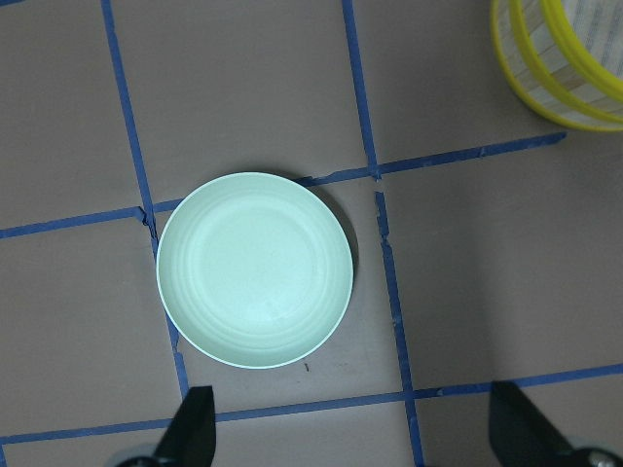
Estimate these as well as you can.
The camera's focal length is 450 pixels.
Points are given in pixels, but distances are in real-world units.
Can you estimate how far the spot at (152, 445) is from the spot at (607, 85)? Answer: 556 mm
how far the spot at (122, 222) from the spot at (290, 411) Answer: 274 mm
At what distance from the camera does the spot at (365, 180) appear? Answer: 457 mm
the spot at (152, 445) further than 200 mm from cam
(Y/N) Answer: Y
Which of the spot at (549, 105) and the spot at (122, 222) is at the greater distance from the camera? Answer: the spot at (122, 222)
